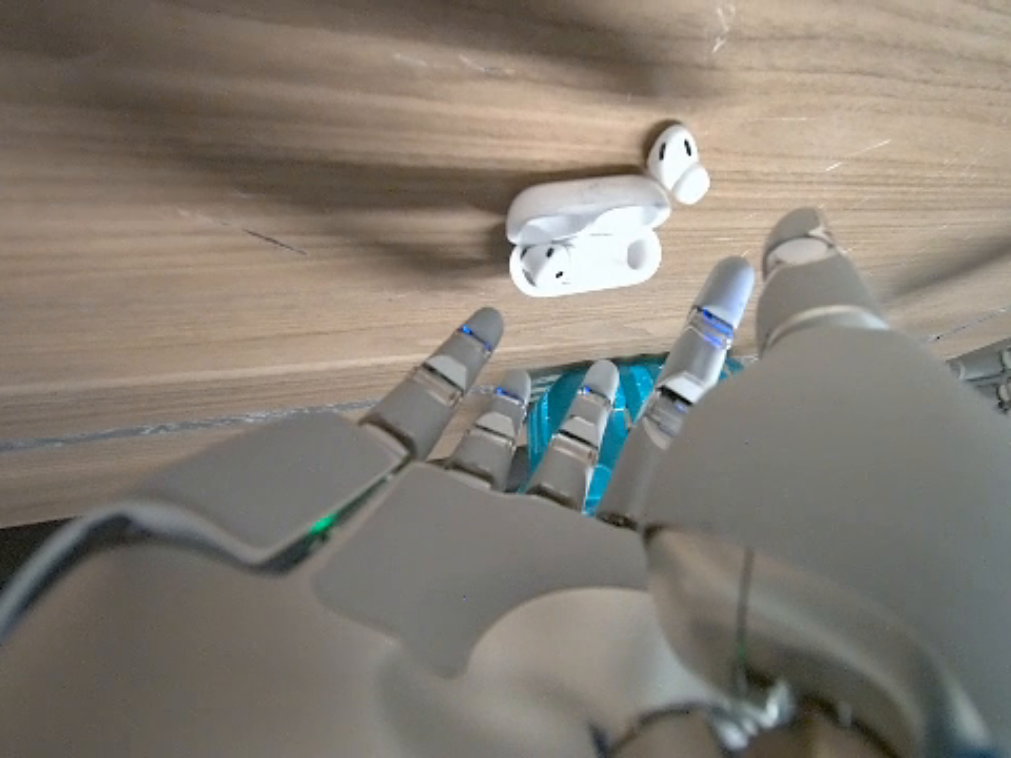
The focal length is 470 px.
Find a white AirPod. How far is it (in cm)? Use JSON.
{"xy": [679, 171], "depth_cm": 15.7}
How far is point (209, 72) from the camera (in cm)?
10.8
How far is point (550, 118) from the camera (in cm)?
14.1
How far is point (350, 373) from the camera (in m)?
0.285
